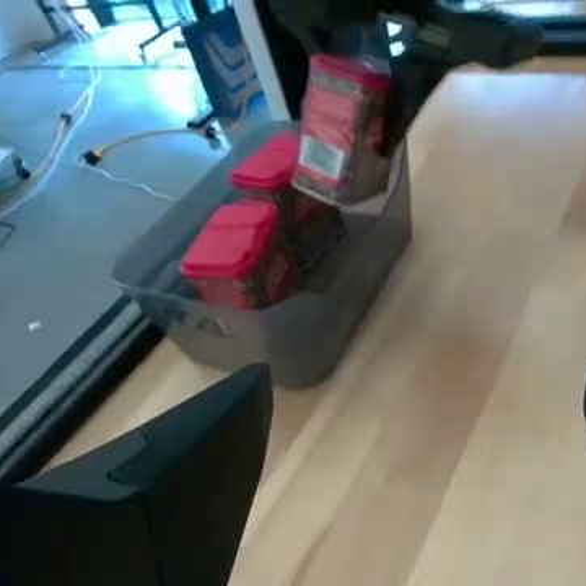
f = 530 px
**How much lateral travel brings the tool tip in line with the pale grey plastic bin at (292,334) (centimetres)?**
Probably 5.3 cm left.

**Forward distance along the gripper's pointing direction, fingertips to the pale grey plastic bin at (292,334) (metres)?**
The pale grey plastic bin at (292,334) is 0.175 m ahead.

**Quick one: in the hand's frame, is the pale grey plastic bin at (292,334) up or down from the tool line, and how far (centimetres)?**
In the tool frame, the vertical correction needed to align with the pale grey plastic bin at (292,334) is 6.5 cm down.

